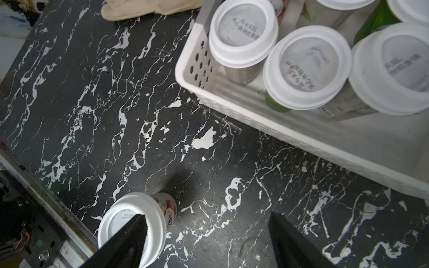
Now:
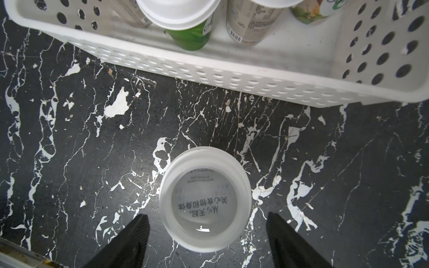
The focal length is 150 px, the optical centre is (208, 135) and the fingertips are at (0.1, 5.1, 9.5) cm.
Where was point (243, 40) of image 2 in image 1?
[333, 116]
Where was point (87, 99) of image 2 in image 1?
[181, 129]
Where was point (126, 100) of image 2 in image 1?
[212, 138]
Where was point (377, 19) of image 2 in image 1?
out of view
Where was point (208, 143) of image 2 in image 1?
[279, 195]
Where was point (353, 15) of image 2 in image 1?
out of view
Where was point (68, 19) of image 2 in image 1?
[198, 77]
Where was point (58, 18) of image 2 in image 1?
[195, 78]
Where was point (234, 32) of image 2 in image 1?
[327, 109]
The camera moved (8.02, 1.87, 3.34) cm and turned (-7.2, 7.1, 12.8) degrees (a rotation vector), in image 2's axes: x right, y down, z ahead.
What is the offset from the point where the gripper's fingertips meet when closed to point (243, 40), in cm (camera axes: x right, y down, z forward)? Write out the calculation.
Same point in image 1: (333, 116)
Lens distortion: small
Corrected for the turn = (333, 116) rotated by (7.2, -7.1, -12.8) degrees = (299, 75)
Shift in x = 299 − 243 = 56 px
Pixels from centre = 299 − 208 = 91 px
Depth = (focal length × move right − pixels from centre × move ahead) / shift = (150 × 8.02 − 91 × 3.34) / 56 = (1203 − 303.94) / 56 = 899.06 / 56 = 16.1 cm
Right of the camera ≈ 3.8 cm
Down from the camera ≈ -9.6 cm
Offset = (right, down, depth) − fingertips = (3.8, -9.6, 16.1) − (0.1, 5.1, 9.5) = (3.7, -14.7, 6.6) cm
Between the fingers? no
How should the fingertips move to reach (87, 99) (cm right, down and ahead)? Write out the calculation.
Same point in image 1: (181, 129)
Lens distortion: small
Corrected for the turn = (181, 129) rotated by (7.2, -7.1, -12.8) degrees = (158, 118)
Shift in x = 158 − 87 = 71 px
Pixels from centre = 158 − 208 = -50 px
Depth = (focal length × move right − pixels from centre × move ahead) / shift = (150 × 8.02 − (-50) × 3.34) / 71 = (1203 − (-167)) / 71 = 1370 / 71 = 19.3 cm
Right of the camera ≈ -15.4 cm
Down from the camera ≈ -4.4 cm
Offset = (right, down, depth) − fingertips = (-15.4, -4.4, 19.3) − (0.1, 5.1, 9.5) = (-15.5, -9.5, 9.8) cm
Between the fingers? no
